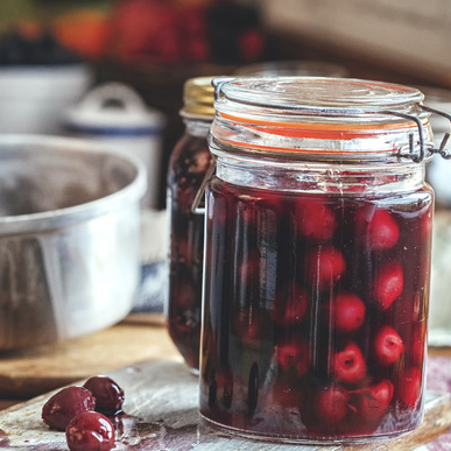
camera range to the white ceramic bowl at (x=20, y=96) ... 155.8 cm.
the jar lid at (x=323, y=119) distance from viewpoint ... 77.6 cm.
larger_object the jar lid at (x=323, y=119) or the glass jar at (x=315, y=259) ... The glass jar.
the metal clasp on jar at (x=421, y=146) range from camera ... 78.4 cm.
